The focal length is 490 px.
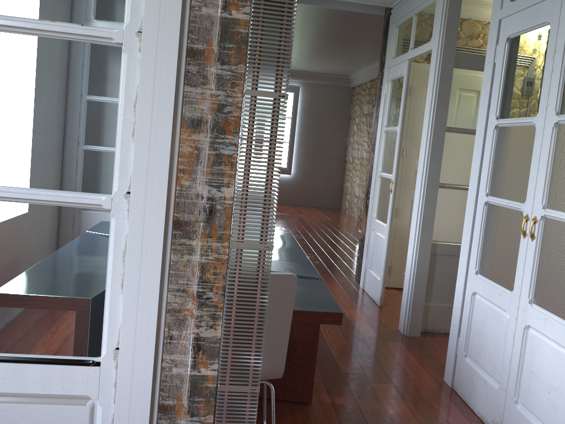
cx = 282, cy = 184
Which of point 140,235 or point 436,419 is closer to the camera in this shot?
point 140,235

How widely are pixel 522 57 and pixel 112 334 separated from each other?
237cm

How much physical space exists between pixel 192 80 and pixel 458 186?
2990mm

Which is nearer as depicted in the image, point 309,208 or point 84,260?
point 84,260

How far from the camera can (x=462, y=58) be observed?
3.68 m

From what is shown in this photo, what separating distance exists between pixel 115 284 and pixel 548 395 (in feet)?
6.31

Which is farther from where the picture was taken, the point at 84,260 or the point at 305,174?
the point at 305,174

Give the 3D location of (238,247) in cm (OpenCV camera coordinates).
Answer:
(-12, 17, 129)

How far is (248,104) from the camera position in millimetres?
1269

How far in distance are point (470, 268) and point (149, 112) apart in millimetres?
2256

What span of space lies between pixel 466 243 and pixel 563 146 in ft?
2.98

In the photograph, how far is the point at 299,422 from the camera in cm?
243

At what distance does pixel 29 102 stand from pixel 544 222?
216 centimetres

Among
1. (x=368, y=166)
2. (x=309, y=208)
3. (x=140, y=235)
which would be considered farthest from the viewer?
(x=309, y=208)

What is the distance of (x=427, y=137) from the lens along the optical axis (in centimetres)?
363

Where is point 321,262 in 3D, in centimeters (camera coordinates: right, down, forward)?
(47, 93, 585)

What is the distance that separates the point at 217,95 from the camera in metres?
1.27

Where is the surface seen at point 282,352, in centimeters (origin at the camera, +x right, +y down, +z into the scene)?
(0, 62, 180)

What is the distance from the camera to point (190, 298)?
1312 millimetres

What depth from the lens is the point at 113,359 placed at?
133 cm

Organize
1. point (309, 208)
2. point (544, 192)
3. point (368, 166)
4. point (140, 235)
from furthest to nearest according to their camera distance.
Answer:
point (309, 208)
point (368, 166)
point (544, 192)
point (140, 235)

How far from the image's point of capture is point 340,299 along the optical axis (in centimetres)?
448

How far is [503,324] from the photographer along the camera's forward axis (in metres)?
2.51
